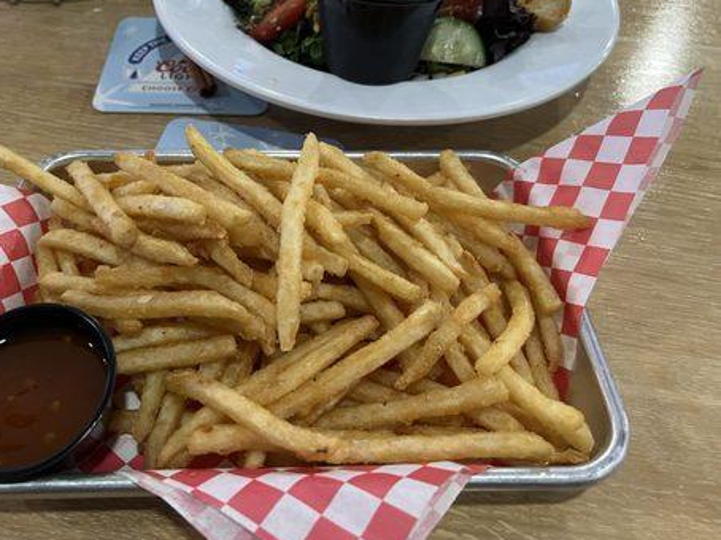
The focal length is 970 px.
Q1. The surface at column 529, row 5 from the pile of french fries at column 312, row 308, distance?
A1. 0.294 metres

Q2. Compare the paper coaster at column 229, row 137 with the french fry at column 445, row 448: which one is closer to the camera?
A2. The french fry

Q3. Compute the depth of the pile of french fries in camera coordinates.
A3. 0.364 metres

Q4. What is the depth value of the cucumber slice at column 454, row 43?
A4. 0.554 metres

